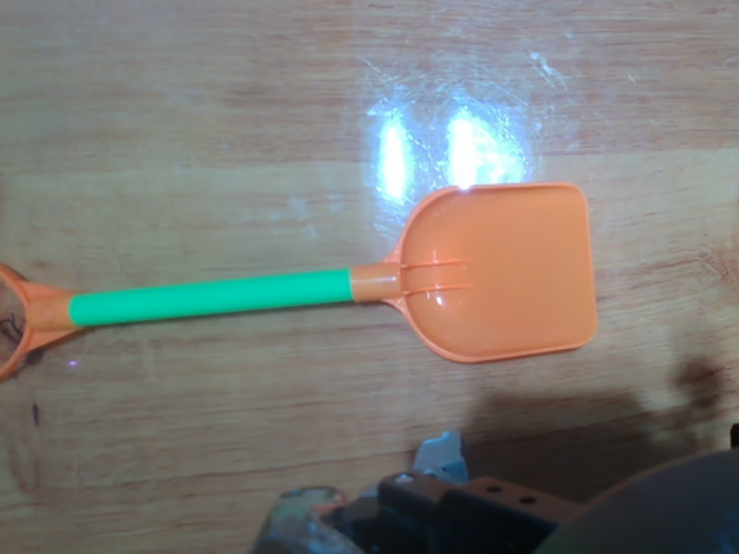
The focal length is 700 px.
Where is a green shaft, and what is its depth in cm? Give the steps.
Position in the image: (319, 287)
Endpoints: (69, 311), (350, 284)
Apparent size = √((350 − 69)² + (311 − 284)²) = 282 px
True size ≈ 16.6 cm
Depth = focal length × true size ÷ apparent size = 700 × 16.6 ÷ 282 = 41.2 cm
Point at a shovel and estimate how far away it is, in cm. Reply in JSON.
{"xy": [484, 274], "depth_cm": 41.0}
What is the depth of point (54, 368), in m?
0.431
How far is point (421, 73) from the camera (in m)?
0.424
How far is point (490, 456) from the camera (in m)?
0.430
